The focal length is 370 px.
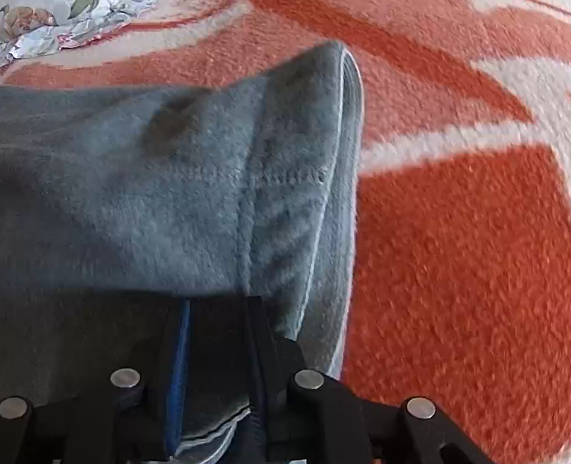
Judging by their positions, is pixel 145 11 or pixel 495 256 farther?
pixel 145 11

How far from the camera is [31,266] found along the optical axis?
13.5 centimetres

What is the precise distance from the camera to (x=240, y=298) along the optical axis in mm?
119

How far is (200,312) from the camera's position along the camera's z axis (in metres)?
0.119

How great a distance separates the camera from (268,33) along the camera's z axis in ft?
0.904

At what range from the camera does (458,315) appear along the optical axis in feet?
0.488

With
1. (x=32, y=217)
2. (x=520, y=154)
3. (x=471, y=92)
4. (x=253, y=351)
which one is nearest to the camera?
(x=253, y=351)

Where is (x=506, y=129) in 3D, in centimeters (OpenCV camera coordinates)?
(14.1, -6.0, 19.7)

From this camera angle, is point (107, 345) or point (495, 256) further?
point (495, 256)

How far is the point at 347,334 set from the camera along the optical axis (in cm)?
15.2

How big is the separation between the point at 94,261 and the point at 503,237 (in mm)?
188

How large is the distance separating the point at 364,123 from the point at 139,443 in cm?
19.7

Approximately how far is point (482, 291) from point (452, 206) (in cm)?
5.0

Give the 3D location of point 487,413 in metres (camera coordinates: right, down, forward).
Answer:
(0.087, 0.074, 0.123)

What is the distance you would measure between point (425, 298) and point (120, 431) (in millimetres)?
133

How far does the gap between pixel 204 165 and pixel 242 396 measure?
3.19 inches

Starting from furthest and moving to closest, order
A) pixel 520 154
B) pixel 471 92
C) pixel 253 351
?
pixel 471 92, pixel 520 154, pixel 253 351

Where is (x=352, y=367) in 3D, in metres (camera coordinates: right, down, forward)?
(0.029, 0.055, 0.143)

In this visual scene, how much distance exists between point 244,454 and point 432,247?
120 mm

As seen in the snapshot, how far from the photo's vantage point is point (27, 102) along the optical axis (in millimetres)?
199

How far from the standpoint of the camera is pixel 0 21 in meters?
0.319

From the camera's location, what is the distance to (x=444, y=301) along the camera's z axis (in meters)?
0.153

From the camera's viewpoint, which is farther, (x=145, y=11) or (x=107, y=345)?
(x=145, y=11)
